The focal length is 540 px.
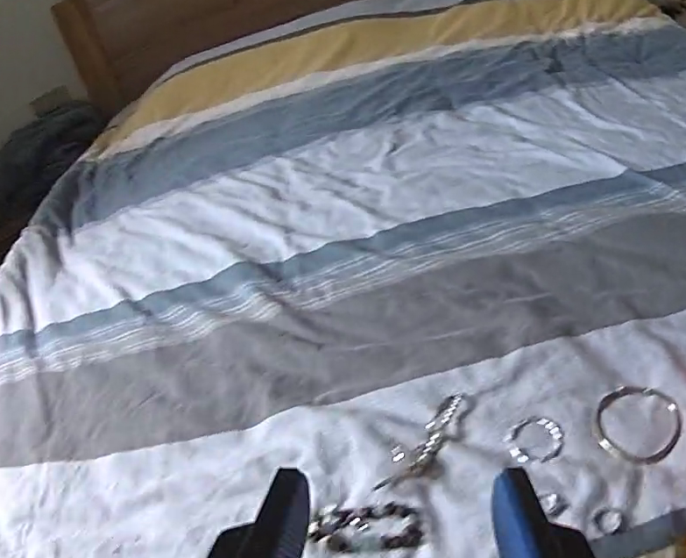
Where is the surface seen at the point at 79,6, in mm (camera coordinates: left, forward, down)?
(912, 1509, -941)

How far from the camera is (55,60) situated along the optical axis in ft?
5.377

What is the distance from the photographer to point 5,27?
1.516 m

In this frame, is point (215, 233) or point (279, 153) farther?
point (279, 153)

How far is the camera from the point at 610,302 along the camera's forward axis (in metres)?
0.461

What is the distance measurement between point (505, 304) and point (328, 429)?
20.6cm

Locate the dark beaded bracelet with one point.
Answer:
(375, 529)

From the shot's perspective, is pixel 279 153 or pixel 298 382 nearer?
pixel 298 382

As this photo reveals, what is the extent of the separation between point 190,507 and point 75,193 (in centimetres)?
98.9

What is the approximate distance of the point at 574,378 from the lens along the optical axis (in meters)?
0.408

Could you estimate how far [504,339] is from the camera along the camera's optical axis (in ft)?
1.512

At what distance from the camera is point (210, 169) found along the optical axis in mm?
999

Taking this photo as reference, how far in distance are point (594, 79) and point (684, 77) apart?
0.188 metres

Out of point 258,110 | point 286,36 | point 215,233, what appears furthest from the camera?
point 286,36

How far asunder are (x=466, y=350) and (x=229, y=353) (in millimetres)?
253

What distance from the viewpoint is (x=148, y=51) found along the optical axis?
1.641 metres

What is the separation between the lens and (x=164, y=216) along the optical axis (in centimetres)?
89.5

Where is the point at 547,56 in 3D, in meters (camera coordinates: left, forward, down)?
(-0.426, 1.042, -0.495)

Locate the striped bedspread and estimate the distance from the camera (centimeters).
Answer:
(410, 207), 69.1 centimeters
